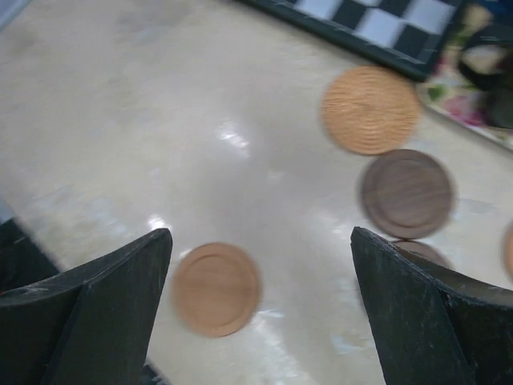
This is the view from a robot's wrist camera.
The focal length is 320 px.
Prompt: Looking at a transparency of this image from the side where it reads correctly, is the dark brown coaster at (406, 192) to the right or left? Answer in JSON.
Response: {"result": "right"}

Prompt: If the gripper is at the image centre, which way, left or right, must it move in the image to get away from the dark brown coaster at (406, 192)? Answer in JSON.
Response: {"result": "left"}

